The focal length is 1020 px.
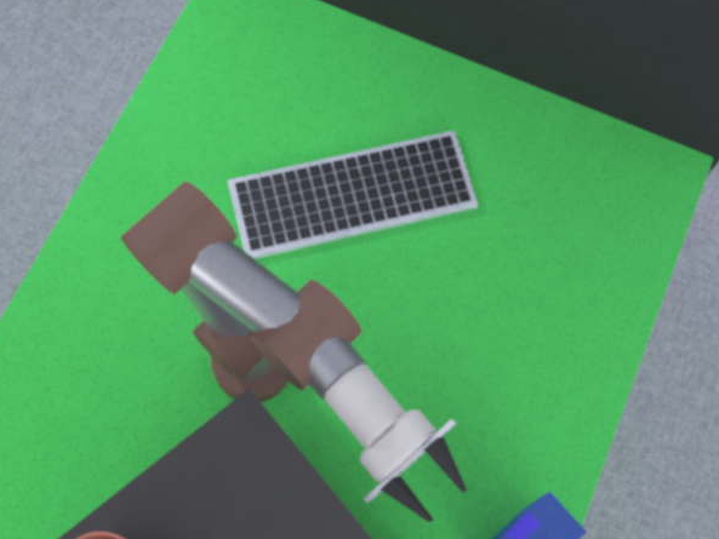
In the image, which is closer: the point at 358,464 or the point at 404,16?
the point at 358,464

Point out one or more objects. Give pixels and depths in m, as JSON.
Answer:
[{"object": "box", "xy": [532, 537], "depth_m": 1.214}, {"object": "keyboard", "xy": [351, 194], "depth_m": 1.537}]

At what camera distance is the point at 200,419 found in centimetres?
143.4

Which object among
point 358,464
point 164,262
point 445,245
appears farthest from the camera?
point 445,245

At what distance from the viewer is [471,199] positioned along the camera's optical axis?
1.54 m

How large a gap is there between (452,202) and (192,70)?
466mm

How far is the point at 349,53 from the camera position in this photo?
163.8 centimetres

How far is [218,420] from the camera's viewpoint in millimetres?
1119

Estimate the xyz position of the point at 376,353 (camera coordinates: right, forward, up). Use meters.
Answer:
(0.024, 1.472, -0.121)

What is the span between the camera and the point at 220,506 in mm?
1088

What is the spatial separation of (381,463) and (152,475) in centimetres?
24.7

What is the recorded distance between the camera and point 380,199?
1.53 metres

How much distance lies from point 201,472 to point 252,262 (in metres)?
0.24

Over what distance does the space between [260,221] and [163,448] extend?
1.177 feet

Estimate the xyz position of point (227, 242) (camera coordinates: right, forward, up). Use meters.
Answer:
(-0.148, 1.145, 0.030)

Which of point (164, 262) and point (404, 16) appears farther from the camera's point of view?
point (404, 16)

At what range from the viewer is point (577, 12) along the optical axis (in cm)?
141.7

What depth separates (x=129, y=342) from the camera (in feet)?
4.82
